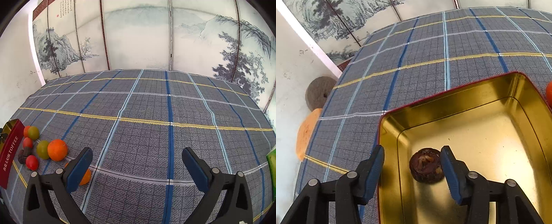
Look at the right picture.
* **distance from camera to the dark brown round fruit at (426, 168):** 12.8 cm
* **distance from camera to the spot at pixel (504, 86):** 13.3 cm
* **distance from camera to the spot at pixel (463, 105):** 15.6 cm
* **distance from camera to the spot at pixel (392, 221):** 10.0 cm
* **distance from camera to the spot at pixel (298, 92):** 104.6 cm
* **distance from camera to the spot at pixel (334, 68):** 144.2 cm
